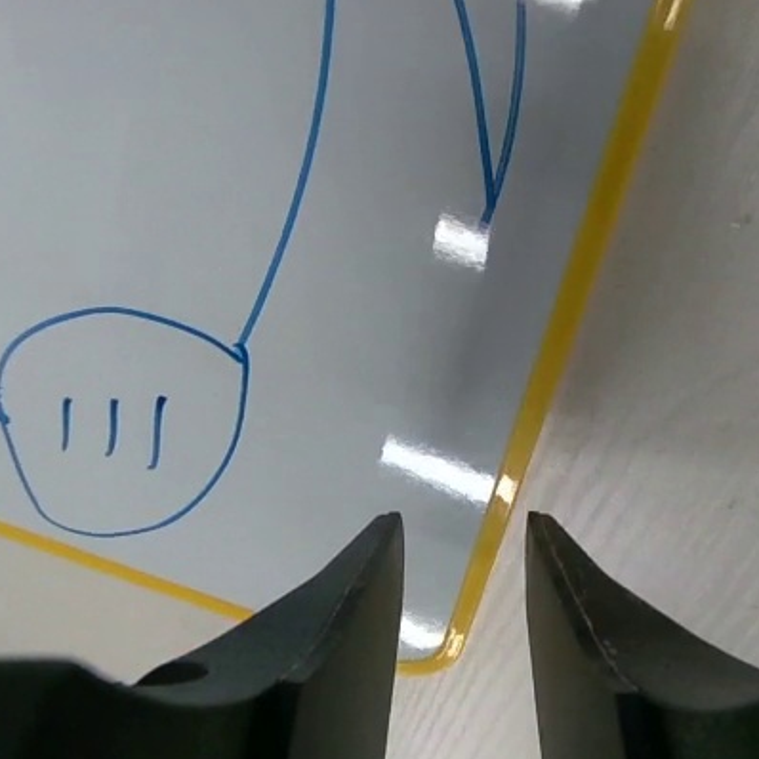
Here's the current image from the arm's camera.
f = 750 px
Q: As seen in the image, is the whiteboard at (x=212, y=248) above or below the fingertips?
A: Above
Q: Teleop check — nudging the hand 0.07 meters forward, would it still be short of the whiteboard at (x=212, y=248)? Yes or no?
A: No
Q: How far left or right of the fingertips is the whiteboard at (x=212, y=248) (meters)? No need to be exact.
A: 0.05 meters left
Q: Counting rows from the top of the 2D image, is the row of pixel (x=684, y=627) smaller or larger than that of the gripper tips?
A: Larger
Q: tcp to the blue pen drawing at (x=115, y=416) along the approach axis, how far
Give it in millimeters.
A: 44 millimeters
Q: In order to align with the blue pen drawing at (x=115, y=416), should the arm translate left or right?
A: Left
